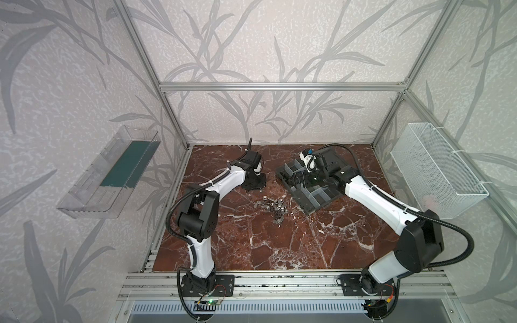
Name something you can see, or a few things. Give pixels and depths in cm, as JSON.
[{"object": "pile of screws and nuts", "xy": [276, 206], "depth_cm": 96.1}, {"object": "aluminium front rail", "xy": [147, 285], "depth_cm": 76.5}, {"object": "white wire mesh basket", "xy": [433, 185], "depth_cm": 80.9}, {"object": "aluminium frame crossbar", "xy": [382, 87], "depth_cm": 96.5}]
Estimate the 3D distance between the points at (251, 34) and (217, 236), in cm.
87.3
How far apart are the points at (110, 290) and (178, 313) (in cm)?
25.6
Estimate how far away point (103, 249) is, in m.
0.677
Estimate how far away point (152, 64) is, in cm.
88.2
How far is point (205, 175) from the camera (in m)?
1.093
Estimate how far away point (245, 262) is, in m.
0.810
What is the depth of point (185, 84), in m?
0.961
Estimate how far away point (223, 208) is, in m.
0.967
